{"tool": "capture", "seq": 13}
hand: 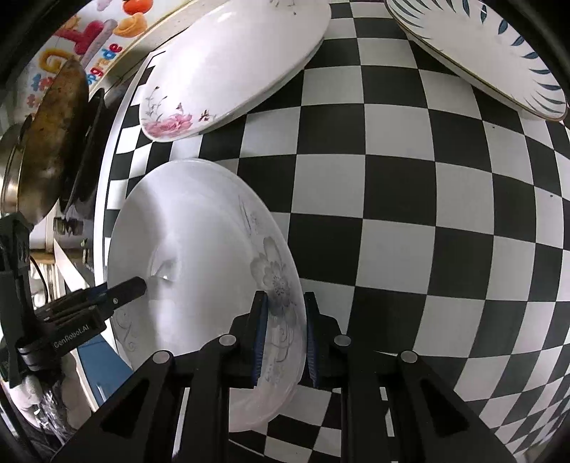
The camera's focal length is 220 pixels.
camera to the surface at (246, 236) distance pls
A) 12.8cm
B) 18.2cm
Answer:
A
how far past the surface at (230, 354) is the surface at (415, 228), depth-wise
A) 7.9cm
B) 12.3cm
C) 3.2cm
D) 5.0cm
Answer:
C
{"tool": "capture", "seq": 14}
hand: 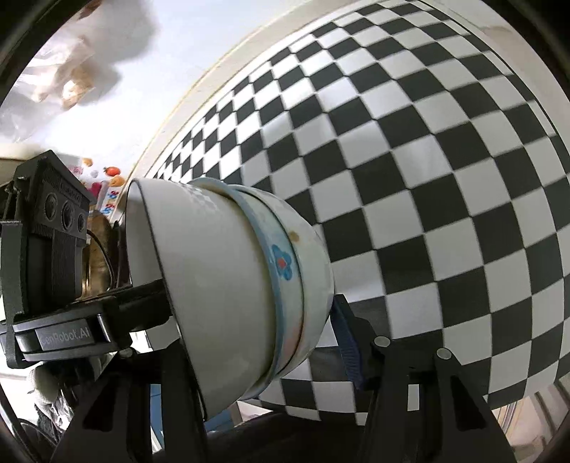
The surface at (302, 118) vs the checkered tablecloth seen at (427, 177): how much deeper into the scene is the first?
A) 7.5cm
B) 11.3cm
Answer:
A
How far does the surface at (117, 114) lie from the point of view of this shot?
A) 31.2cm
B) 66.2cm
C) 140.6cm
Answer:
A
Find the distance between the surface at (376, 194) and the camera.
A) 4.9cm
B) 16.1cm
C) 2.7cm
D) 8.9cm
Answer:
B
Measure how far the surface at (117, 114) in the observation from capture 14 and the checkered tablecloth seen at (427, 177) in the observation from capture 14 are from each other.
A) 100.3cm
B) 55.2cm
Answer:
B
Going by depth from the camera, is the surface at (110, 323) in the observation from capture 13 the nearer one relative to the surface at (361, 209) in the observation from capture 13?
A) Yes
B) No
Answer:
B
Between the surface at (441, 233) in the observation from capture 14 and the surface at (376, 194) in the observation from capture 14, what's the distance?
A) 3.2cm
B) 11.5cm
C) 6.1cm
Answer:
C
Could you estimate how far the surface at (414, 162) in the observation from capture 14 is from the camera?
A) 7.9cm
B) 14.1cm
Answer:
B
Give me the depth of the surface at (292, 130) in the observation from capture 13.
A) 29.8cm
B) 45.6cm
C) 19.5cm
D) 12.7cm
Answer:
D
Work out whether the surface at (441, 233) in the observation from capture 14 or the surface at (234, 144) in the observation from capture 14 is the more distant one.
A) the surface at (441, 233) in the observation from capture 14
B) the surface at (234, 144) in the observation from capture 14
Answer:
B
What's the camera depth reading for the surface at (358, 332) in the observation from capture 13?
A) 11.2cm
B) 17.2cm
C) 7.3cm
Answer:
A
